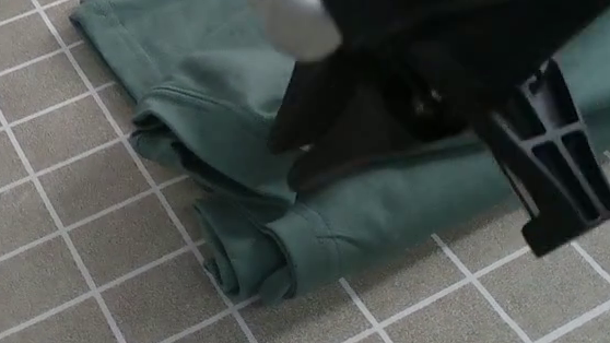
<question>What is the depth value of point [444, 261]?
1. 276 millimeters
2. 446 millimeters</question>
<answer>2</answer>
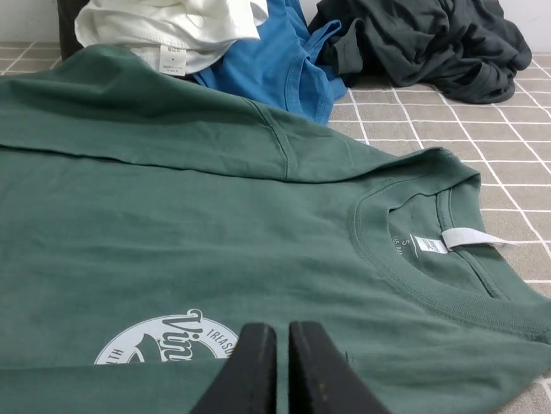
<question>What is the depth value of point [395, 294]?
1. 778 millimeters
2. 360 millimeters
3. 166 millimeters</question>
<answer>2</answer>
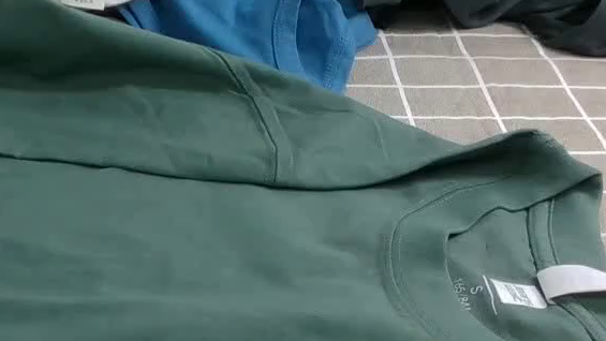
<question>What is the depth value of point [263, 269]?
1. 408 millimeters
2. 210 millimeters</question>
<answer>1</answer>
